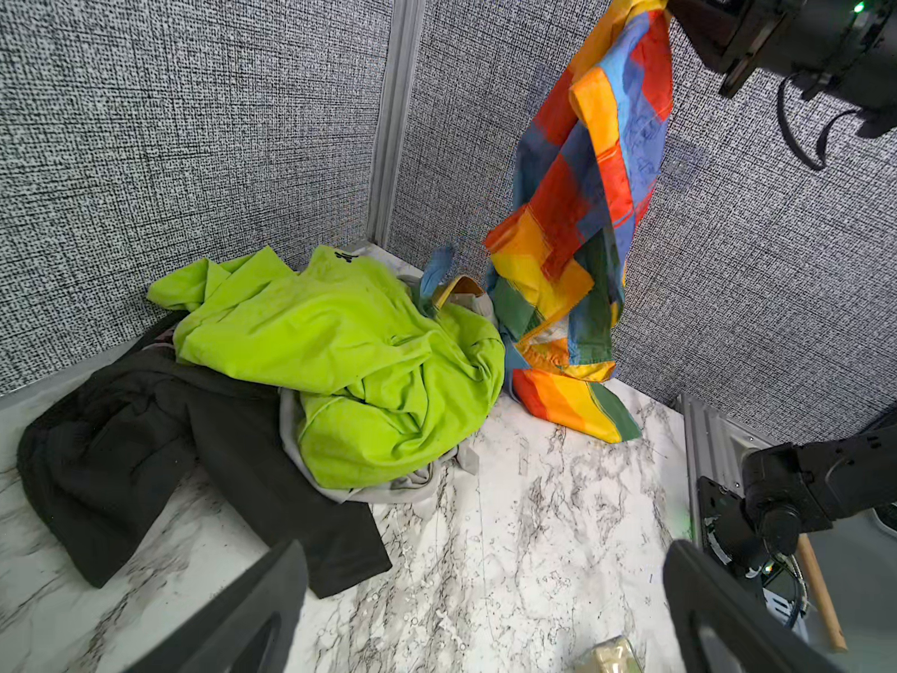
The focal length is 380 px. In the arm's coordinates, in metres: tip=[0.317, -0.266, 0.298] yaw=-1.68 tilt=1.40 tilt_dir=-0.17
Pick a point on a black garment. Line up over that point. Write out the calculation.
Black garment: at (107, 452)
Spot straight below the gripper: below the picture
Error right in the picture ~ -0.242 m
Error up in the picture ~ 0.152 m
Picture right, in the arm's axes = (cos(yaw), sin(yaw)) = (cos(-1.68), sin(-1.68)) = (-0.109, -0.994)
Picture up, in the arm's axes = (-sin(yaw), cos(yaw)) = (0.994, -0.109)
Move = error right * picture right + error up * picture up = -0.242 * (-0.109, -0.994) + 0.152 * (0.994, -0.109) = (0.177, 0.224) m
Goal = tip + move = (0.317, -0.266) + (0.177, 0.224) = (0.494, -0.042) m
Length of the move = sqrt(0.177**2 + 0.224**2) = 0.285 m
Already lined up (within 0.02 m)? 0.285 >= 0.02, so no
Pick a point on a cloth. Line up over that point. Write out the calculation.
Cloth: at (563, 248)
Spot straight below the gripper: below the picture
Error right in the picture ~ 0.116 m
Error up in the picture ~ 0.346 m
Picture right, in the arm's axes = (cos(yaw), sin(yaw)) = (cos(-1.68), sin(-1.68)) = (-0.109, -0.994)
Picture up, in the arm's axes = (-sin(yaw), cos(yaw)) = (0.994, -0.109)
Move = error right * picture right + error up * picture up = 0.116 * (-0.109, -0.994) + 0.346 * (0.994, -0.109) = (0.331, -0.153) m
Goal = tip + move = (0.317, -0.266) + (0.331, -0.153) = (0.648, -0.419) m
Length of the move = sqrt(0.331**2 + (-0.153)**2) = 0.365 m
Already lined up (within 0.02 m)? 0.365 >= 0.02, so no
